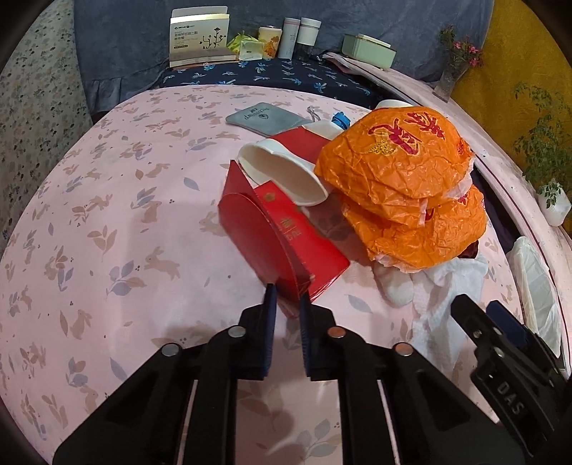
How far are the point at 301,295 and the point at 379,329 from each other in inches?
2.75

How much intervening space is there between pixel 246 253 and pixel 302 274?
0.152ft

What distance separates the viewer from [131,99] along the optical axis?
0.952ft

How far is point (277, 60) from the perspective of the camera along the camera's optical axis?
623 mm

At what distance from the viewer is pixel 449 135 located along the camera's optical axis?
0.126 meters

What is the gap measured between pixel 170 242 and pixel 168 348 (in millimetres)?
93

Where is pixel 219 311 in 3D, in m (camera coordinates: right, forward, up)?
(-0.040, 0.122, -0.048)

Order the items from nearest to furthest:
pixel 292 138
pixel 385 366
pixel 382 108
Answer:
1. pixel 385 366
2. pixel 382 108
3. pixel 292 138

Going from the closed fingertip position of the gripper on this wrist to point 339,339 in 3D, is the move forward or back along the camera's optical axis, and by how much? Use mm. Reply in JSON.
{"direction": "back", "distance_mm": 58}

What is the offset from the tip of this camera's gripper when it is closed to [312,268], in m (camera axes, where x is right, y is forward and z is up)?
(0.016, 0.001, 0.013)

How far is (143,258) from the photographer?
0.130 m

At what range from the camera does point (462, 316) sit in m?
0.105

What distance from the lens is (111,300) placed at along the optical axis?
4.22 inches

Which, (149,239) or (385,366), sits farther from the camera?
(149,239)

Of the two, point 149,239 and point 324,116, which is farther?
point 324,116

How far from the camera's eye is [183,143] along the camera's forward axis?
207mm

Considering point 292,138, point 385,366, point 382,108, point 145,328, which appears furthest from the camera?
point 292,138

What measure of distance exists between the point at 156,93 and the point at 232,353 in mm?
457

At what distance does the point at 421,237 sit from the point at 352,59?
870 mm

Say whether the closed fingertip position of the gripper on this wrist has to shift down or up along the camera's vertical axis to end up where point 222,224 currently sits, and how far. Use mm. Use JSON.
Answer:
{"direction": "up", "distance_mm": 40}

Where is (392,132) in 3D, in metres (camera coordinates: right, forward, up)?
(0.068, 0.119, 0.064)

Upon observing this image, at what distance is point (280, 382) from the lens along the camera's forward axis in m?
0.104

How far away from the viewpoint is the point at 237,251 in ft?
0.480

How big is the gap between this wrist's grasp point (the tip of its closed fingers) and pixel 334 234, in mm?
63

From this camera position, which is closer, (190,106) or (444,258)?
(444,258)

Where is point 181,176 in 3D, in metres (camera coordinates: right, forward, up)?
(-0.095, 0.178, 0.050)

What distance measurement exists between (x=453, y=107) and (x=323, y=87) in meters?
0.788
